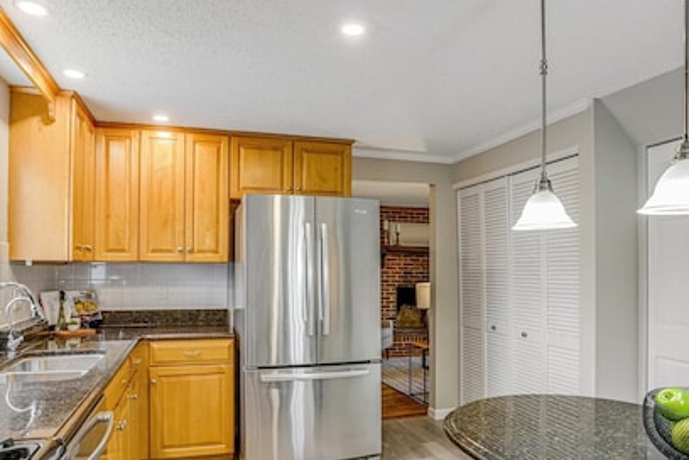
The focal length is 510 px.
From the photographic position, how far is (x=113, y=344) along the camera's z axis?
282 centimetres

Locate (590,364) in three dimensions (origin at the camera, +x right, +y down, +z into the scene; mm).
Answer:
(1470, 810, 3003)

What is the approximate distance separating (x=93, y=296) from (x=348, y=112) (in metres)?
2.26

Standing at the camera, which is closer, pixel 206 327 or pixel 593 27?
pixel 593 27

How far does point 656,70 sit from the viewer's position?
266cm

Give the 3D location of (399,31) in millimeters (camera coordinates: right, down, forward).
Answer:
(230, -825, 2229)

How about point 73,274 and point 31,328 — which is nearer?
point 31,328

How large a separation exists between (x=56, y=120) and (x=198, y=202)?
40.2 inches

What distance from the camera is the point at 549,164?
139 inches

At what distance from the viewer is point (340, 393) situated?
332 cm

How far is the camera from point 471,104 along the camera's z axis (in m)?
3.20

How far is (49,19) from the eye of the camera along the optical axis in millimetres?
2147

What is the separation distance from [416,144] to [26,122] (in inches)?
106

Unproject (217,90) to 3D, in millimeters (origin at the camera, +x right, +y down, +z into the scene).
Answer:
(-718, -771, 2936)

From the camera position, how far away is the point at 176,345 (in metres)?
3.27

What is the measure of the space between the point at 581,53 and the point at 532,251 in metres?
1.56

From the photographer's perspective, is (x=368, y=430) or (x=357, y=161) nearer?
(x=368, y=430)

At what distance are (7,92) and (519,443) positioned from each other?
3.03 m

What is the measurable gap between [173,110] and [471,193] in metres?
2.49

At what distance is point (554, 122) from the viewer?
344 cm

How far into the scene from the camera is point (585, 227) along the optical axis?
123 inches

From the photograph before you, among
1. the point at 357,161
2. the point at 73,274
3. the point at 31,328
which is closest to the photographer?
the point at 31,328

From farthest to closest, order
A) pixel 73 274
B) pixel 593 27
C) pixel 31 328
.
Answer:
1. pixel 73 274
2. pixel 31 328
3. pixel 593 27
